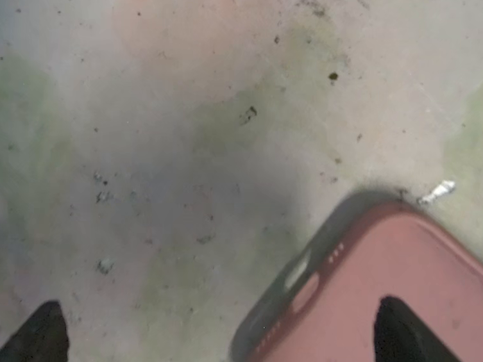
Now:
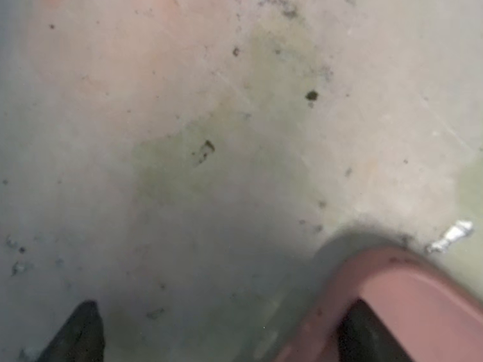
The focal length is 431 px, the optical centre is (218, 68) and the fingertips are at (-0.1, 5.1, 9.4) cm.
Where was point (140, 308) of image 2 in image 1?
[193, 234]
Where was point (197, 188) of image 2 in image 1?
[242, 143]
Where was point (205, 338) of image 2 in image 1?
[241, 261]
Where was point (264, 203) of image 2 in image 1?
[293, 157]
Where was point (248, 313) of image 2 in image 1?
[276, 244]
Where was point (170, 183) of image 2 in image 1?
[221, 138]
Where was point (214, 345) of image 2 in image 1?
[248, 267]
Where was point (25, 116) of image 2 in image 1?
[114, 80]
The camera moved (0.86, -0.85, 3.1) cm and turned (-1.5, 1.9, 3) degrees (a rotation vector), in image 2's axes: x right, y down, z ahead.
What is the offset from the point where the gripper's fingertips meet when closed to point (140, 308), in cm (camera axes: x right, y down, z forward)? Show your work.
In image 1: (193, 234)
Lens distortion: small
Without the rotation = (193, 234) rotated by (1.5, -1.9, -3) degrees = (187, 223)
Parallax in y = 223 − 308 = -85 px
Pixels from centre = 223 − 68 = 155 px
Depth = (focal length × move down − pixels from centre × move ahead) / parallax = (431 × (-0.85) − 155 × 3.1) / (-85) = (-366.35 − 480.5) / (-85) = -846.85 / (-85) = 10.0 cm
Right of the camera ≈ -1.8 cm
Down from the camera ≈ 5.1 cm
Offset = (right, down, depth) − fingertips = (-1.8, 5.1, 10.0) − (-0.1, 5.1, 9.4) = (-1.7, 0.0, 0.6) cm
Would the fingertips close on that exact spot? yes
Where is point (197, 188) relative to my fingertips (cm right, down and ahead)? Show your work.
In image 1: (242, 143)
Lens distortion: small
Without the rotation = (242, 143) rotated by (1.5, -1.9, -3) degrees = (231, 130)
Parallax in y = 130 − 188 = -58 px
Pixels from centre = 130 − 68 = 62 px
Depth = (focal length × move down − pixels from centre × move ahead) / parallax = (431 × (-0.85) − 62 × 3.1) / (-58) = (-366.35 − 192.2) / (-58) = -558.55 / (-58) = 9.6 cm
Right of the camera ≈ -0.4 cm
Down from the camera ≈ 2.5 cm
Offset = (right, down, depth) − fingertips = (-0.4, 2.5, 9.6) − (-0.1, 5.1, 9.4) = (-0.3, -2.6, 0.2) cm
Would the fingertips close on that exact spot? no
